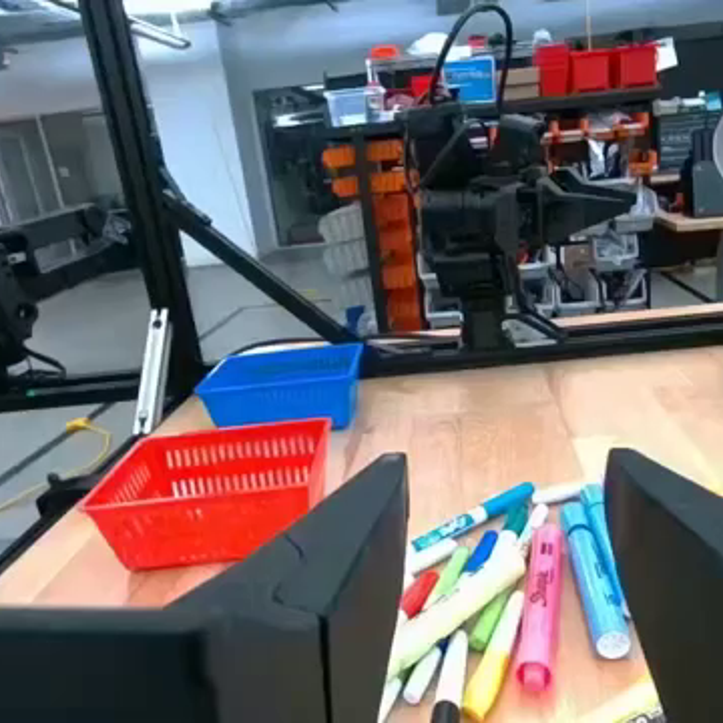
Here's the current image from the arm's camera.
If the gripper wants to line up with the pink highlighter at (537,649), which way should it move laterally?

right

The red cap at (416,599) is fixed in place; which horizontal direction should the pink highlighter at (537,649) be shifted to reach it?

left

